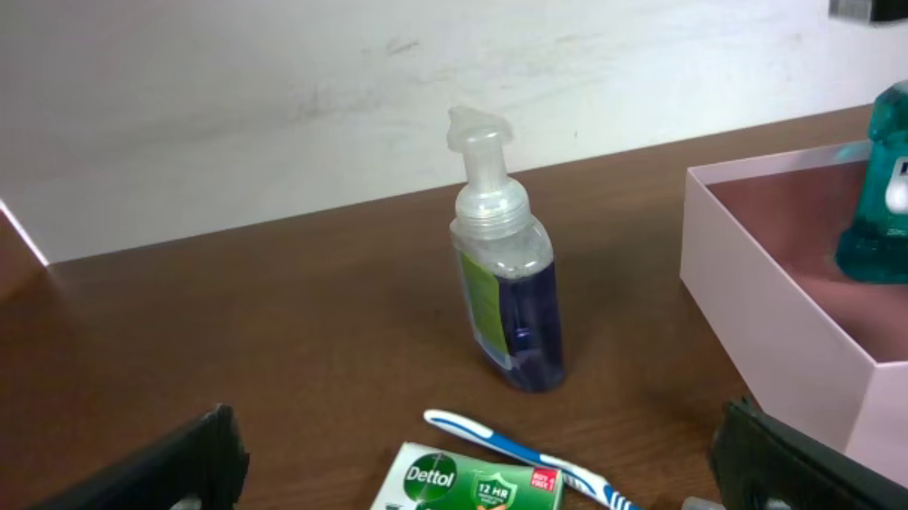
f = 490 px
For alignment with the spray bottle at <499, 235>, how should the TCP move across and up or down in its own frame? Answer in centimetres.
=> Right by 0.9 centimetres, then down by 3.1 centimetres.
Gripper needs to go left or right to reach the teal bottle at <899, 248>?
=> Right.
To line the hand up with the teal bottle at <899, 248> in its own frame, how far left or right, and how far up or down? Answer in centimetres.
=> Right by 27.9 centimetres, then down by 6.5 centimetres.
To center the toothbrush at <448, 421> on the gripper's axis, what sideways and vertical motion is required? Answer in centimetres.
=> Left by 2.0 centimetres, then down by 14.8 centimetres.
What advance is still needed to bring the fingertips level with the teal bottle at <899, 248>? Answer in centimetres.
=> About 22.2 centimetres.
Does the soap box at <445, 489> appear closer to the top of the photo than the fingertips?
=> No.
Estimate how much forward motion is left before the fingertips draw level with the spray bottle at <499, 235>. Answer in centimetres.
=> About 16.5 centimetres.
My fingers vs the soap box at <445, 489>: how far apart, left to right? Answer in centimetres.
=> Left by 1.7 centimetres.
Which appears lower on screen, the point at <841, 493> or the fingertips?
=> The point at <841, 493>.
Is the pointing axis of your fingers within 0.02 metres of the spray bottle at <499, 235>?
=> No.
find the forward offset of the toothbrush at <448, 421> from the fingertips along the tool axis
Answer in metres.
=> About 0.151 metres.
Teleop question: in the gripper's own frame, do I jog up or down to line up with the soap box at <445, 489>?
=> Down.
